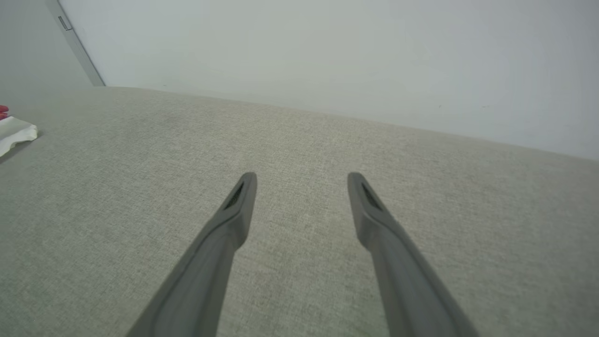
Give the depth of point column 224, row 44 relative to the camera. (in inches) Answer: About 19.3 in.
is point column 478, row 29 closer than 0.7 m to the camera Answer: Yep.
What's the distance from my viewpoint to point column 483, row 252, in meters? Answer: Close to 0.154 m.
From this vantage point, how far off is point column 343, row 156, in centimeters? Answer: I'd estimate 24.0 cm.
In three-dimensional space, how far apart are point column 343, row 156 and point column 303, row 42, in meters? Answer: I'd say 0.296 m.
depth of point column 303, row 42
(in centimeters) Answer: It's roughly 43.0 cm from the lens.
